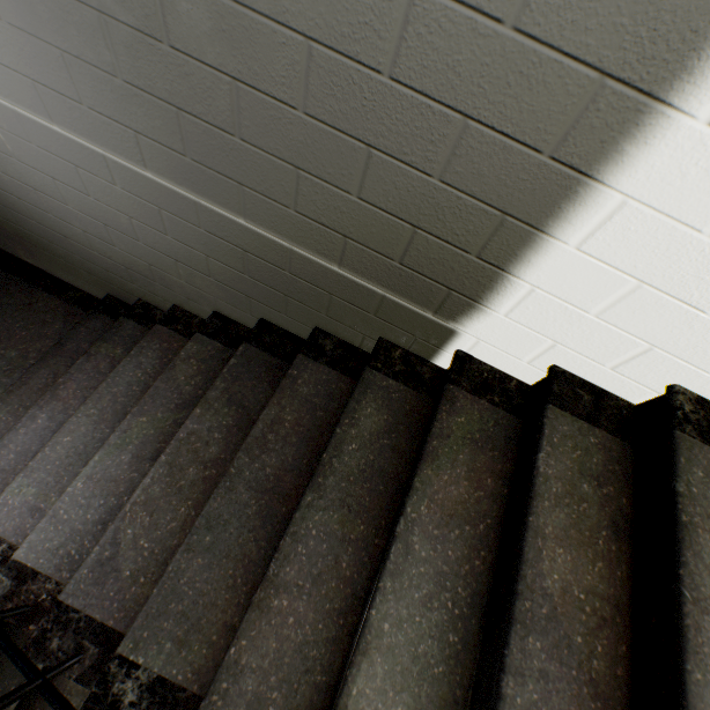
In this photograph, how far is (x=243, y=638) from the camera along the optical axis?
1.09 m

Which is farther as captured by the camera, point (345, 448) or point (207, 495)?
point (207, 495)

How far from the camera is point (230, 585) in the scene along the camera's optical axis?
128 cm

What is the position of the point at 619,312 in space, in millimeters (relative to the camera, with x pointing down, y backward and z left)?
(-123, -1062, -766)

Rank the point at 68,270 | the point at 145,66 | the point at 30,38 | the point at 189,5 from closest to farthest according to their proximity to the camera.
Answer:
the point at 189,5 < the point at 145,66 < the point at 30,38 < the point at 68,270

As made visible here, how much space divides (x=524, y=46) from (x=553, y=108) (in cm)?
13

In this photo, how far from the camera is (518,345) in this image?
134 cm

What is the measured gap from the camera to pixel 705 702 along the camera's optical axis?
785mm

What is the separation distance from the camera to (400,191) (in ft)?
3.41

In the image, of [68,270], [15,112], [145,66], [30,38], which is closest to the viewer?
[145,66]

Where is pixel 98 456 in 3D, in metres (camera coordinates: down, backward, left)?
(0.45, -1.68, 1.14)

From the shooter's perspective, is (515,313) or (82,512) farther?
(82,512)

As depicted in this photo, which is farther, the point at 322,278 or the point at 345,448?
the point at 322,278

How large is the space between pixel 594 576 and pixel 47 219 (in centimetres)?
293

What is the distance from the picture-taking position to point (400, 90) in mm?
836

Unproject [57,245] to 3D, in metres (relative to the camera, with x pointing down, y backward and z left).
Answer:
(-0.68, -2.30, 1.84)

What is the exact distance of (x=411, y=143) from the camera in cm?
92

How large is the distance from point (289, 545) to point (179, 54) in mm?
1463

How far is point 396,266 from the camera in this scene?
1.28 m

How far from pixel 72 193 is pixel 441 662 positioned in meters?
2.36

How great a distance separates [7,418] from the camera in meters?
2.13

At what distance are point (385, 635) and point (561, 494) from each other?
25.4 inches

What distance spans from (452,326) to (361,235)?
0.49 meters
